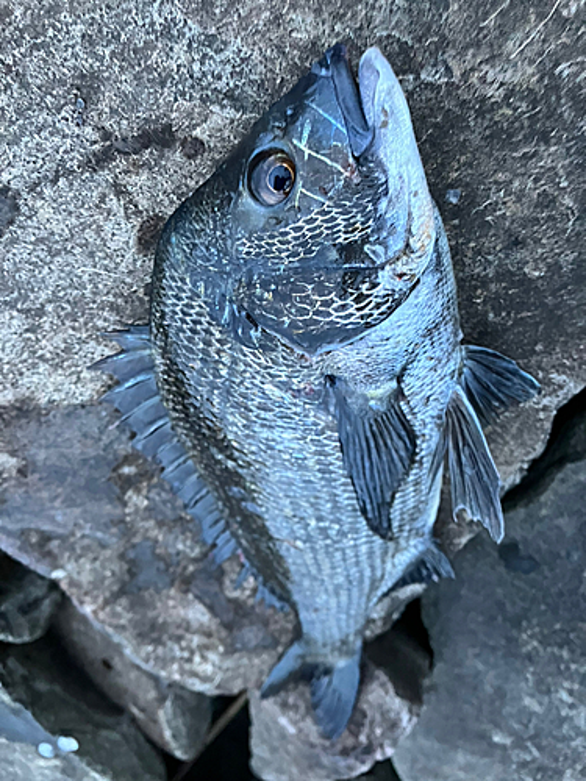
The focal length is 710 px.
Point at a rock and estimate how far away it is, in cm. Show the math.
Position in the image: (138, 688)
Endpoints: (58, 617), (202, 744)
Span in the image = sqrt((202 - 58)^2 + (744 - 617)^2) = 192 px
Real span ≈ 10.0 cm
Depth = focal length * real span / span in the image = 710 * 10.0 / 192 = 37.0 cm
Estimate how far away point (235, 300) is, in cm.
22.1
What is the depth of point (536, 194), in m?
0.242
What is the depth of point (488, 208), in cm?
24.6
